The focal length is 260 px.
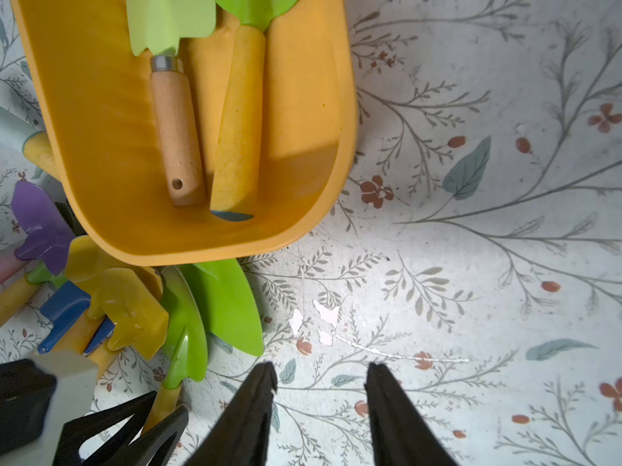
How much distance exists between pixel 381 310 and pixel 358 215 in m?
0.06

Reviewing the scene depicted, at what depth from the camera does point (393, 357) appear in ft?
0.57

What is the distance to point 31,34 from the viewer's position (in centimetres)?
14.3

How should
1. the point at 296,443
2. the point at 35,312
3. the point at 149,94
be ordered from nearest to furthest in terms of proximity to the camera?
the point at 149,94, the point at 296,443, the point at 35,312

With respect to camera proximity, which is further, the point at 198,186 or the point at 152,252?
the point at 198,186

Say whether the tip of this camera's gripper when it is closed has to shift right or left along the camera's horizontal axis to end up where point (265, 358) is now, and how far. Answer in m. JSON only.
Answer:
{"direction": "left", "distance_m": 0.040}

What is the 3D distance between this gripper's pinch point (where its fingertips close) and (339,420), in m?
0.13

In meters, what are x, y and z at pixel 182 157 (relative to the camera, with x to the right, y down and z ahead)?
(-0.083, -0.046, 0.175)

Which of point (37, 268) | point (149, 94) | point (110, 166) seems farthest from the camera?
point (37, 268)

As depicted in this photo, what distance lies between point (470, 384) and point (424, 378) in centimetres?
2.7

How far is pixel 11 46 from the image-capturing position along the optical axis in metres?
0.25

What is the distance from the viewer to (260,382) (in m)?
0.08

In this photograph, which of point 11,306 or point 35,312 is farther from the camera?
point 35,312

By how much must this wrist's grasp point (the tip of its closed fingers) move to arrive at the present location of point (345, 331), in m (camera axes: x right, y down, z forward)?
(0.019, 0.015, 0.087)

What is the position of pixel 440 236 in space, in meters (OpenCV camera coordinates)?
(0.077, 0.002, 0.151)

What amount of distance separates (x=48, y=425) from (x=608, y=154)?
324 mm

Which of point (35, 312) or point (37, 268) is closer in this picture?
point (37, 268)

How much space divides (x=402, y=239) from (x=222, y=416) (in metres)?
0.12

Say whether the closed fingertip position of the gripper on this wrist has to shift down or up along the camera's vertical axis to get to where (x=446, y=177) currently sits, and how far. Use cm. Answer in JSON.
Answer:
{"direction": "up", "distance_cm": 7.9}

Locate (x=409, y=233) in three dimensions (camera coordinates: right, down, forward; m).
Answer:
(0.060, 0.000, 0.157)

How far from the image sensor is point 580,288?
13.4 centimetres

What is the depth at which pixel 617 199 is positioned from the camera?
0.12m

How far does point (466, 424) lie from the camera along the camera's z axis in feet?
0.54

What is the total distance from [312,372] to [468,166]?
0.547 ft

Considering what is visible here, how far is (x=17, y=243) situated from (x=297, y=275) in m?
0.33

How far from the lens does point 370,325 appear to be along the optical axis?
6.91 inches

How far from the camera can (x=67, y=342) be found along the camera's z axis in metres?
0.25
